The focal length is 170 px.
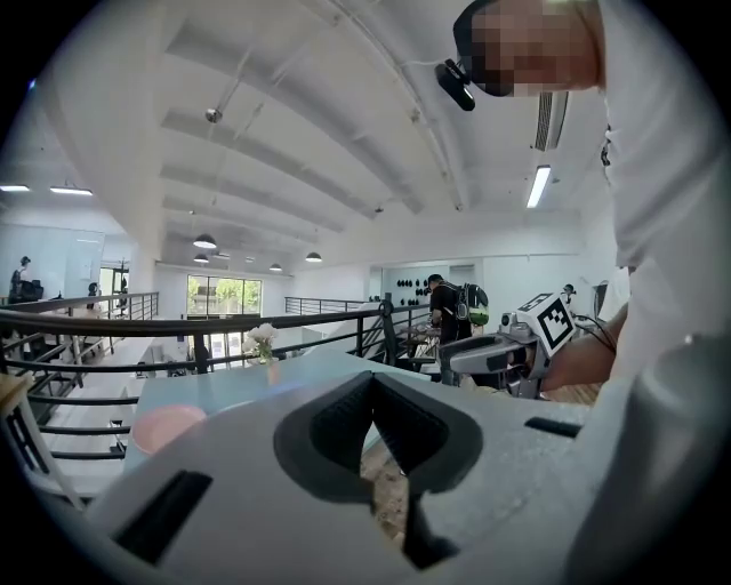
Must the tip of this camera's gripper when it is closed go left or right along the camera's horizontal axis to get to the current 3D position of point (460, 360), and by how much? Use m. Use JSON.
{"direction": "right", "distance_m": 0.120}

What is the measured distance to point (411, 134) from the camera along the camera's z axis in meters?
2.134

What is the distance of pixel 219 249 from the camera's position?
16.164 ft

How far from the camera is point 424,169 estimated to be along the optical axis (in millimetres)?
2955

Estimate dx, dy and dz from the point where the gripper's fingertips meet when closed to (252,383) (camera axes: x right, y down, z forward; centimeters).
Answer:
(-55.1, 39.8, 54.8)

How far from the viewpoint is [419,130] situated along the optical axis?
5.958 feet

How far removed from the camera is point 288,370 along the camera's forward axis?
0.859m

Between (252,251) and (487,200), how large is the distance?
7697mm

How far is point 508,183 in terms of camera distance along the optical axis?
2618mm

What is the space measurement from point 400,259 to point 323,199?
2695 millimetres

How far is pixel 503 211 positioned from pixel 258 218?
6890mm

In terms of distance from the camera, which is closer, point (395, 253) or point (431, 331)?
point (431, 331)

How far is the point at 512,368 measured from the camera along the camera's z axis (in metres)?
0.189

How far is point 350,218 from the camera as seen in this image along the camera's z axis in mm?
5430

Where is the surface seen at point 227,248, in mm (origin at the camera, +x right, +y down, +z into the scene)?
(-5061, -1397, 5108)

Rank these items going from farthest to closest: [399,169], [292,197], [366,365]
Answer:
[292,197] → [399,169] → [366,365]

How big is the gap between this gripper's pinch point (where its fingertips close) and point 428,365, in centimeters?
161.2

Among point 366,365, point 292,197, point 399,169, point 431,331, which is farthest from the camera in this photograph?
point 292,197

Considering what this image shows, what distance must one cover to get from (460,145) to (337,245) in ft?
15.604

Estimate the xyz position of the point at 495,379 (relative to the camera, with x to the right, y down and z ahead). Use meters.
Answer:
(0.197, 0.145, 0.214)

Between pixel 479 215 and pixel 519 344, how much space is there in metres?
4.704

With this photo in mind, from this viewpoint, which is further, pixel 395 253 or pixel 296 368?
pixel 395 253

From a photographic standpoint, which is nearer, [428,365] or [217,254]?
[428,365]

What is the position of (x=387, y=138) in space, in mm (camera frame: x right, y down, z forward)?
(310, -2442, 2305)

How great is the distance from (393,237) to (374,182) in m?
1.745

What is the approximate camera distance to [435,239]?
4.298 m

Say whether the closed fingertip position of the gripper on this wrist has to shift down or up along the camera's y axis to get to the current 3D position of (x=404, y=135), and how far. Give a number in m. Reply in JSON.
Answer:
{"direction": "up", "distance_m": 2.463}
